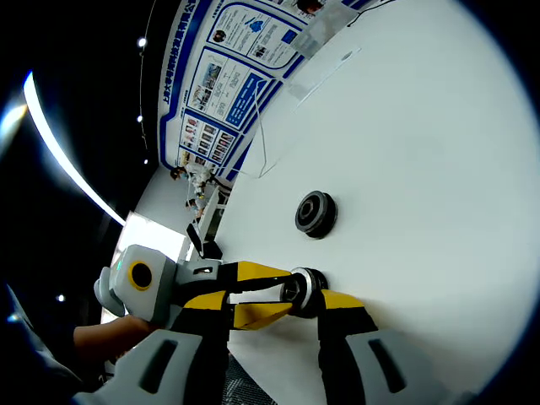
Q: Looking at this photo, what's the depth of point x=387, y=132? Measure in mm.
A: 128 millimetres.
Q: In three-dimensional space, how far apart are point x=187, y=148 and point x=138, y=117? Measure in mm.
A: 1358 millimetres.
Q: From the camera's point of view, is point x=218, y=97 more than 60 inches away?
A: Yes.
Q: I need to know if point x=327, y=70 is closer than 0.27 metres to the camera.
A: No.
